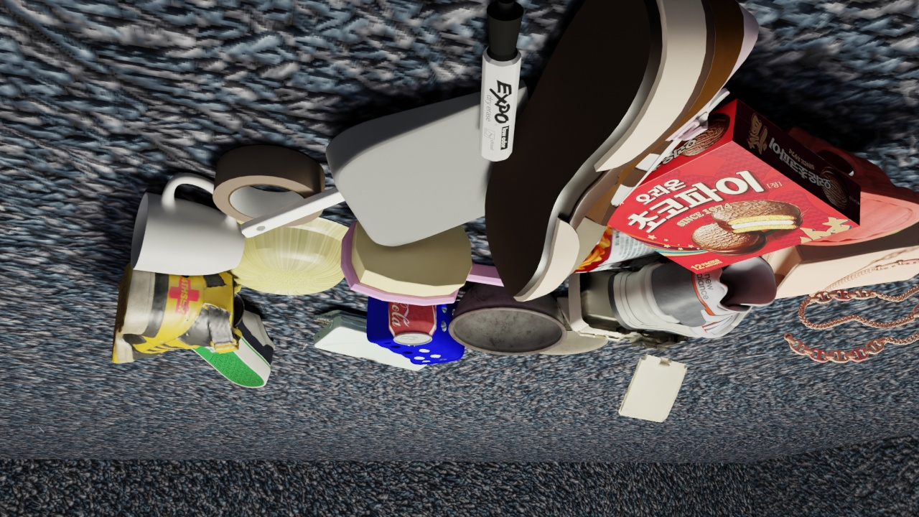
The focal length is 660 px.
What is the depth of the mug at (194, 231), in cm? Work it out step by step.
Endpoints: (132, 237), (244, 237)
Physical size ~ 10.4 cm
Size in pixels = 244 - 132 = 112 px
Depth = focal length * physical size / size in pixels = 660 * 10.4 / 112 = 61.3 cm
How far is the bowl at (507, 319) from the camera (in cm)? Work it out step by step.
Endpoints: (453, 313), (566, 331)
Physical size ~ 14.3 cm
Size in pixels = sqrt((566 - 453)**2 + (331 - 313)**2) = 114 px
Depth = focal length * physical size / size in pixels = 660 * 14.3 / 114 = 82.8 cm
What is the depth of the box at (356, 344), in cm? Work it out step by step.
Endpoints: (313, 339), (424, 365)
Physical size ~ 16.8 cm
Size in pixels = sqrt((424 - 313)**2 + (365 - 339)**2) = 114 px
Depth = focal length * physical size / size in pixels = 660 * 16.8 / 114 = 97.3 cm
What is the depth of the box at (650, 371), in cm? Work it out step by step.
Endpoints: (559, 298), (673, 403)
Physical size ~ 18.1 cm
Size in pixels = sqrt((673 - 559)**2 + (403 - 298)**2) = 155 px
Depth = focal length * physical size / size in pixels = 660 * 18.1 / 155 = 77.1 cm
